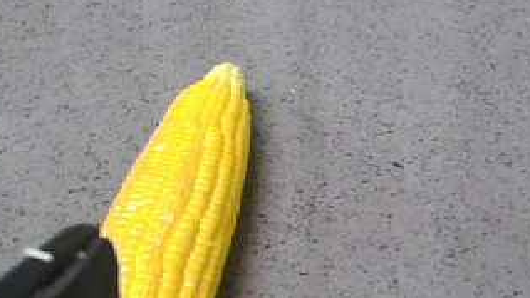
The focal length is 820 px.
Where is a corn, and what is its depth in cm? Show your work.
Pixel: (170, 221)
Edges: (106, 217), (226, 248)
Apparent span = sqrt((226 - 106)^2 + (248 - 217)^2) = 124 px
True span: about 4.8 cm
Distance from the camera = focal length * true span / apparent span = 820 * 4.8 / 124 = 31.7 cm
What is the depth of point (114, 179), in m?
0.402
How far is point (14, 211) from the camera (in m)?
0.385
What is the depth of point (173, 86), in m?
0.461
